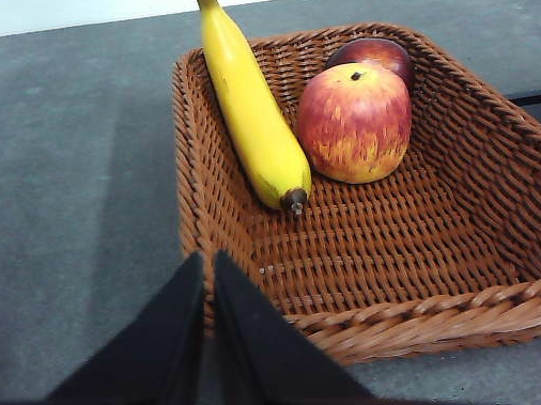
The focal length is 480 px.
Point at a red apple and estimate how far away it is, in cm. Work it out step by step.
Position in the image: (354, 121)
Edges: (354, 63), (354, 183)
Span in the image = 183 - 63 = 120 px
True span ≈ 7.6 cm
Depth = focal length · true span / span in the image = 480 · 7.6 / 120 = 30.4 cm
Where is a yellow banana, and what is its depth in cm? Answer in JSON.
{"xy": [273, 159], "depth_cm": 28.0}
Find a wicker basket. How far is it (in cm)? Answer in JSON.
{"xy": [420, 260], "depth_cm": 26.0}
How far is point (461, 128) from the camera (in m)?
0.30
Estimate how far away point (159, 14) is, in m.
0.71
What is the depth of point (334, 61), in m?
0.35
